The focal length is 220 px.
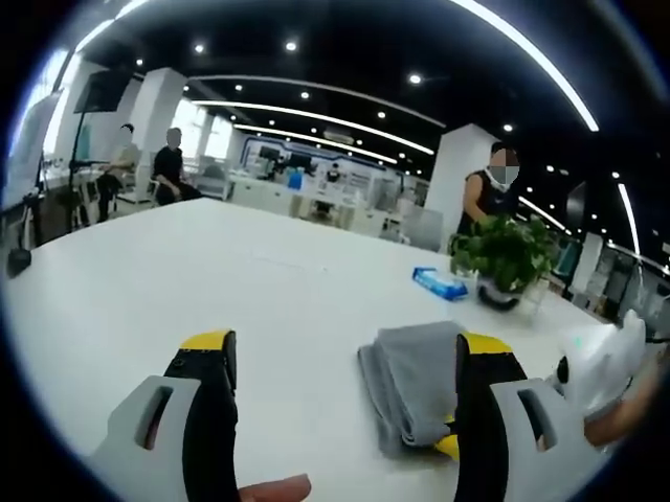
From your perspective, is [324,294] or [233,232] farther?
[233,232]

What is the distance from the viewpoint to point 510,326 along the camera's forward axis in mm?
457

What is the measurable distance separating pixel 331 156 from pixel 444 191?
9.776 feet

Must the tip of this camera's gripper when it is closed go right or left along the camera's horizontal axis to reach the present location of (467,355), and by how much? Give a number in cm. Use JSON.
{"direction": "right", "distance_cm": 6.2}

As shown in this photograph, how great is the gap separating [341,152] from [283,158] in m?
1.50

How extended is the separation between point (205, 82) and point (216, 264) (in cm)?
512.4

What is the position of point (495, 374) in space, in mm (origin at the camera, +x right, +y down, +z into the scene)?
(65, 57, 65)

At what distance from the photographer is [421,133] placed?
14.846 ft

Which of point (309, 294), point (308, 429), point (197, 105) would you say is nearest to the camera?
point (308, 429)

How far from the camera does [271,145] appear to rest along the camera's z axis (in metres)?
5.16

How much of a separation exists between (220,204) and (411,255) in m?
0.97

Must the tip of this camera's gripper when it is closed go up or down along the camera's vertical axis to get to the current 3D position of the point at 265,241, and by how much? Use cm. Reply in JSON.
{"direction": "up", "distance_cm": 5.2}

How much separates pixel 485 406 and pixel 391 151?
5825 mm

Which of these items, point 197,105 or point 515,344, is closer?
point 515,344

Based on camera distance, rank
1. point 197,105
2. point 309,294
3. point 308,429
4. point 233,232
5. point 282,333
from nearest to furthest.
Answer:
point 308,429, point 282,333, point 309,294, point 233,232, point 197,105

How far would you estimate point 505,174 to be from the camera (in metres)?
1.36

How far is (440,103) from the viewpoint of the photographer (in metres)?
3.09

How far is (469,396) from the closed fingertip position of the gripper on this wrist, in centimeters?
8.3

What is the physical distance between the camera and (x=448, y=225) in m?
3.27

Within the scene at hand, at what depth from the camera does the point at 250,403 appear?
16.0cm

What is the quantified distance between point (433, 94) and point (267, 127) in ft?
13.58

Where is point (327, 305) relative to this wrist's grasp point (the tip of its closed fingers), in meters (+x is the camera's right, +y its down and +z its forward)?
(-0.030, 0.068, 0.273)

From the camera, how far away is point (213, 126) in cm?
480.3

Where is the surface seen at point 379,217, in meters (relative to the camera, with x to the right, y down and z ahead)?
(0.450, -0.319, 2.841)

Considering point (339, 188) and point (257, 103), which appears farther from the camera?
point (257, 103)

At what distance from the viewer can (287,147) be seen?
5194 mm

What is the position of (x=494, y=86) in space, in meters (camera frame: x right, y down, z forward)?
(2.226, -2.307, 2.100)
